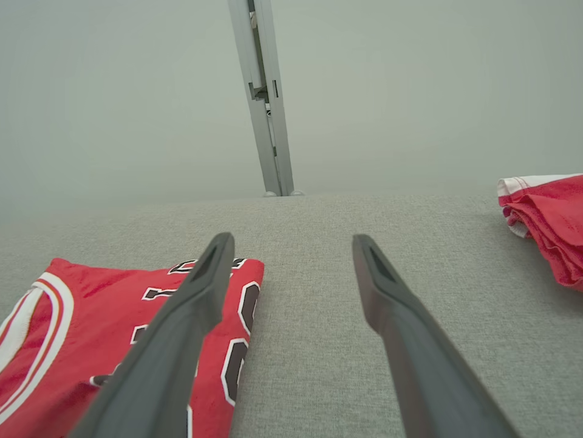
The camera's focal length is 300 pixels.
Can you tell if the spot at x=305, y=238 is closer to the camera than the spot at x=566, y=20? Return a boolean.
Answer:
True
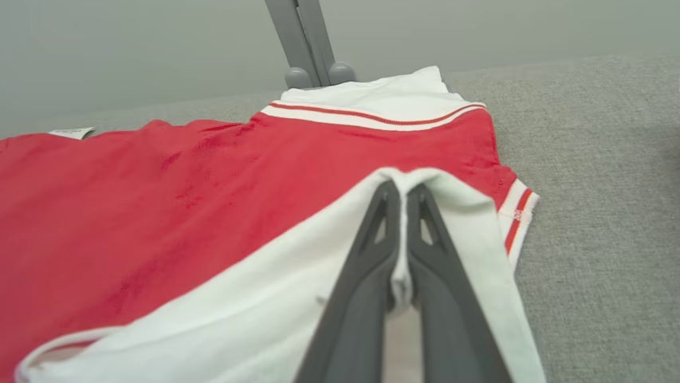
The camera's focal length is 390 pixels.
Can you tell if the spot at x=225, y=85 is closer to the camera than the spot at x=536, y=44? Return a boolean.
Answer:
False
